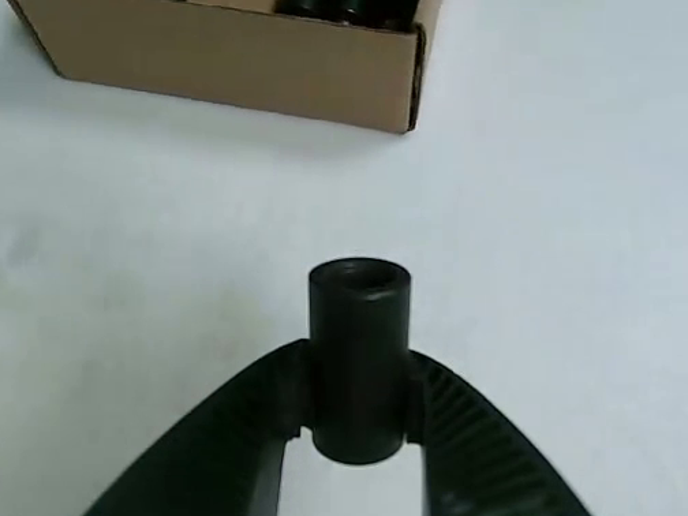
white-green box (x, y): Not in this picture.
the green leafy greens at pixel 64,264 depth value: No green leafy greens in this image.
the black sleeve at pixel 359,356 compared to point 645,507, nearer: The black sleeve at pixel 359,356.
